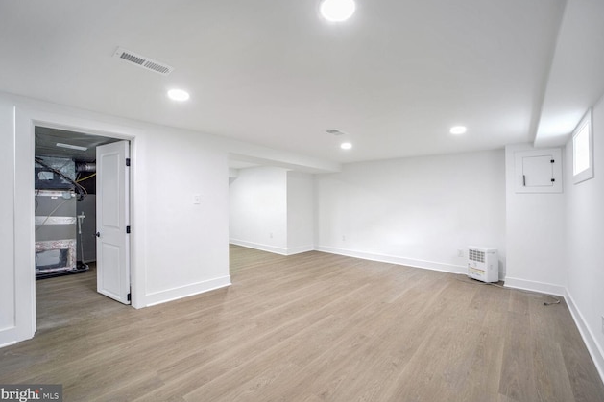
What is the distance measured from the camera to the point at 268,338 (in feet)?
8.58

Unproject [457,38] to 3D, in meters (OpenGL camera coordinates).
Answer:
(0.94, 0.98, -1.59)

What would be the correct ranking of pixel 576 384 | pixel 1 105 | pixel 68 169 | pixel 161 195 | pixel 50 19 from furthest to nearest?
pixel 68 169
pixel 161 195
pixel 1 105
pixel 576 384
pixel 50 19

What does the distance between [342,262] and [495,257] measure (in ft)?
9.24

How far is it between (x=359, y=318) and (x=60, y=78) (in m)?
3.67

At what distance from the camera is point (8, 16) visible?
1444 mm

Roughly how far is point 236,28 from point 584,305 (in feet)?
13.3

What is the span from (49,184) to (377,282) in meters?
6.40

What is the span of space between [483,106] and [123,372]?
4.03 metres

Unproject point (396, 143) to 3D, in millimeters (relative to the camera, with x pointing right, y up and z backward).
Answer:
(1557, 953, -4366)

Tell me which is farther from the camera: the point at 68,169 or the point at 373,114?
the point at 68,169

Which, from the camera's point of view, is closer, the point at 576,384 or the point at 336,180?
the point at 576,384

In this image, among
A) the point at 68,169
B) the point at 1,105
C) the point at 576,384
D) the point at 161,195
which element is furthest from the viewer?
the point at 68,169

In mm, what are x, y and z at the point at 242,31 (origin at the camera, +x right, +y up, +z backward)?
(-349, 998, -1555)

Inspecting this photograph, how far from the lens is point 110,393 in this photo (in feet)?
6.06

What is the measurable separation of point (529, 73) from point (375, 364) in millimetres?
2575

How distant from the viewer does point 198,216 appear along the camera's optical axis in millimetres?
3876

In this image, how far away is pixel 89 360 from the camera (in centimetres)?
224

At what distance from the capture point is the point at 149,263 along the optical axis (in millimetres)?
3391

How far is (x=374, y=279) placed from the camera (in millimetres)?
4606

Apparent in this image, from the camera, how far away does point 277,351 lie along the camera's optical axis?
2.38 meters

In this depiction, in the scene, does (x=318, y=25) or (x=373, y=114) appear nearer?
(x=318, y=25)

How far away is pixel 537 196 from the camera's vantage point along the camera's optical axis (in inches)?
157
